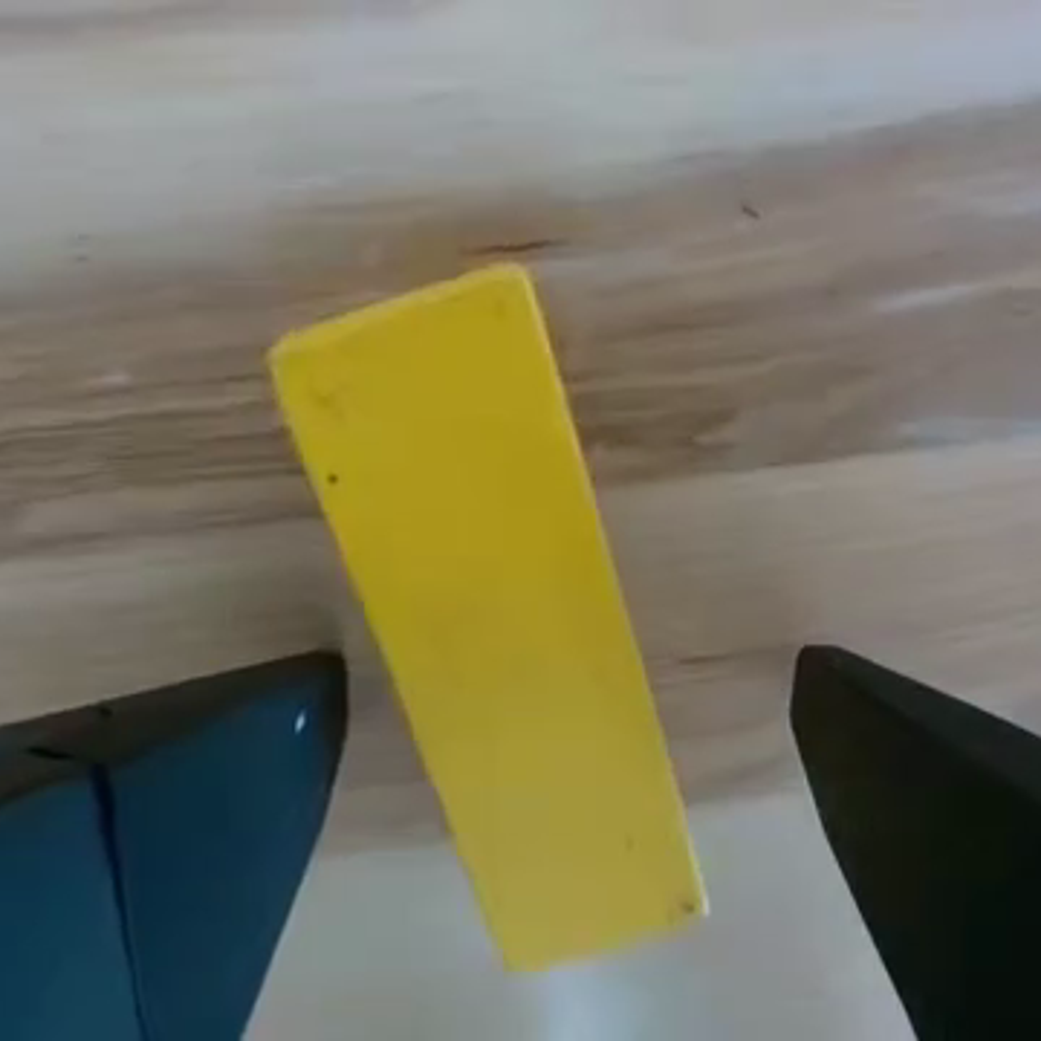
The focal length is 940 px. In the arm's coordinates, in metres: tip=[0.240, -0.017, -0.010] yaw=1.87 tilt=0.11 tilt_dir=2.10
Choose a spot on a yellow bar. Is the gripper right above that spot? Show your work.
Yellow bar: at (487, 605)
Spot straight below the gripper: (553, 694)
Error right in the picture ≈ -0.010 m
Error up in the picture ≈ 0.017 m
Picture right, in the arm's axes = (cos(yaw), sin(yaw)) = (cos(1.87), sin(1.87)) = (-0.295, 0.956)
Picture up, in the arm's axes = (-sin(yaw), cos(yaw)) = (-0.956, -0.295)
Move = error right · picture right + error up · picture up = -0.010 · (-0.295, 0.956) + 0.017 · (-0.956, -0.295) = (-0.013, -0.015) m
New position = tip + move = (0.240, -0.017) + (-0.013, -0.015) = (0.227, -0.032) m
Distance to move = √((-0.013)² + (-0.015)²) = 0.01985 m
Lined up (within 0.02 m)? 0.01985 < 0.02, so yes
